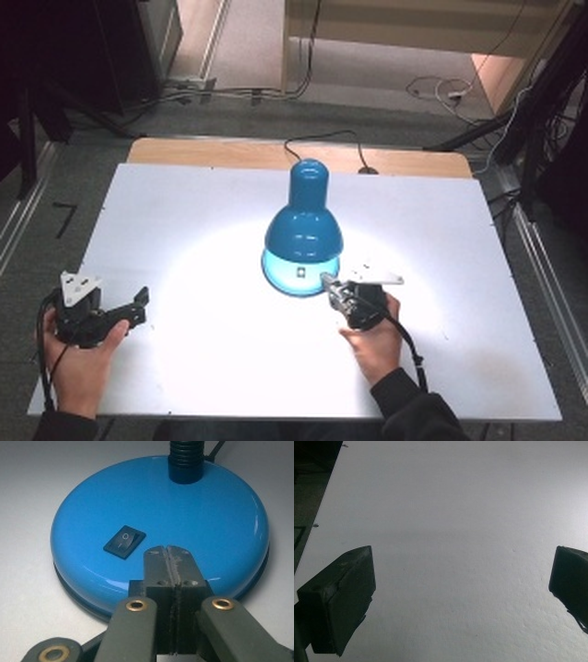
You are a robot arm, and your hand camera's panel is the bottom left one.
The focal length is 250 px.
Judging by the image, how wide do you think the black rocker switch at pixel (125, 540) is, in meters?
0.020 meters
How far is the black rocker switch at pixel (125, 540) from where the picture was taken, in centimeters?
13.8 centimeters
